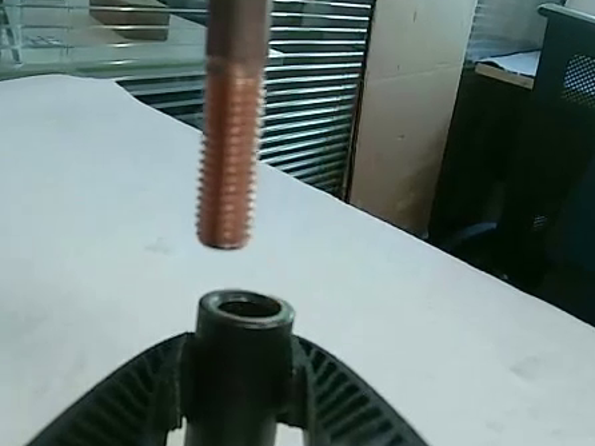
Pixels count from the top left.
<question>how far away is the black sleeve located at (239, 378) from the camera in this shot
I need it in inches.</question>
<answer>4.7</answer>
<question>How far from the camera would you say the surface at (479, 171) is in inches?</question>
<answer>78.5</answer>
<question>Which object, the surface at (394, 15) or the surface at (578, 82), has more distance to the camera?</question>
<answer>surface at (394, 15)</answer>
